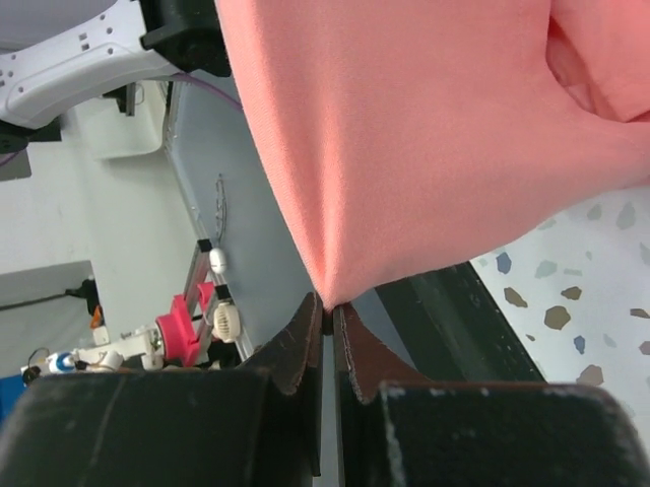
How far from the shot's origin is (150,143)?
2875mm

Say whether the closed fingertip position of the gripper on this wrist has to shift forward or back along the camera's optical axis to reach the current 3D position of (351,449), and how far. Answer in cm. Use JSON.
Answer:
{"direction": "back", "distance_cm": 9.2}

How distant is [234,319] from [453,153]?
0.66 meters

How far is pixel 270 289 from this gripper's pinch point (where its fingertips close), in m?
0.48

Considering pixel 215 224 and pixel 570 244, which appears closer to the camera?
pixel 570 244

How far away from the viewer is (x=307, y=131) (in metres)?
0.14

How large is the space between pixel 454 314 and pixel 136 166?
3041 millimetres

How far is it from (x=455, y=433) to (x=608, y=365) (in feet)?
0.88

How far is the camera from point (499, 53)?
0.19m

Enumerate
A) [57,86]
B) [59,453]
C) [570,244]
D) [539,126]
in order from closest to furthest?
1. [59,453]
2. [539,126]
3. [570,244]
4. [57,86]

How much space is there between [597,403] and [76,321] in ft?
9.90

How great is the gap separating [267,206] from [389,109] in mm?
435

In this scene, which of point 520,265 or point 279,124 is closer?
point 279,124

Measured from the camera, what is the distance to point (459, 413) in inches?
1.24

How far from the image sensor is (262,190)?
0.58 m

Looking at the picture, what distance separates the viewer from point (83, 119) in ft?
8.95

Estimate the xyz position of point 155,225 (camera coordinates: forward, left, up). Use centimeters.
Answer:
(278.7, 124.2, 16.9)

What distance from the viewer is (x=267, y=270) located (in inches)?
24.22

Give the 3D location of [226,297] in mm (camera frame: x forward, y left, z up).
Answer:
(773, 205, -93)

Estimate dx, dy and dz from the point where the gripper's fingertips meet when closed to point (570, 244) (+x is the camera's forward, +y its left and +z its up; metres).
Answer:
(0.095, -0.148, 0.021)

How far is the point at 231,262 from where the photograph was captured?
0.74 meters

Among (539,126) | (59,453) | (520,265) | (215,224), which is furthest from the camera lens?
(215,224)

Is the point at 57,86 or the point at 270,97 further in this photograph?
the point at 57,86

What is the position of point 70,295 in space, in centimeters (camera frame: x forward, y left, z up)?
(255.4, 169.6, -29.7)

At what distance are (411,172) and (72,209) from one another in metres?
2.99

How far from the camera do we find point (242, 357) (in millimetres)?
797

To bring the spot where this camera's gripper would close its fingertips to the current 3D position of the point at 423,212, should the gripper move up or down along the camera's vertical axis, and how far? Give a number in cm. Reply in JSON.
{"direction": "up", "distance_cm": 3.2}
